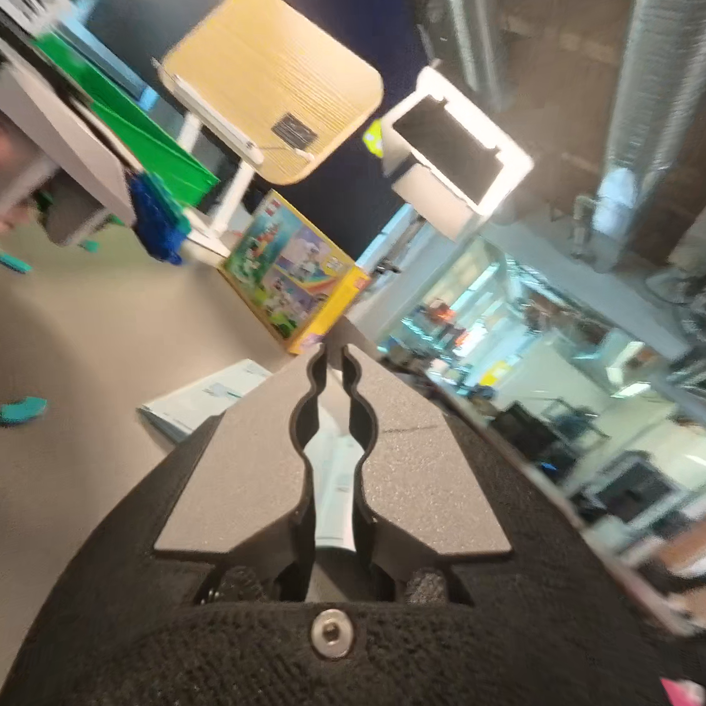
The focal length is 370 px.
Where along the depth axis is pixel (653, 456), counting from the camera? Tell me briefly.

Estimated at 508.7 cm.

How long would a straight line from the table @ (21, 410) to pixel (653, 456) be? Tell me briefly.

Just about 663.6 cm.

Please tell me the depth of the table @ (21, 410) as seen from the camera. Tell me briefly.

Close to 15.0 cm.

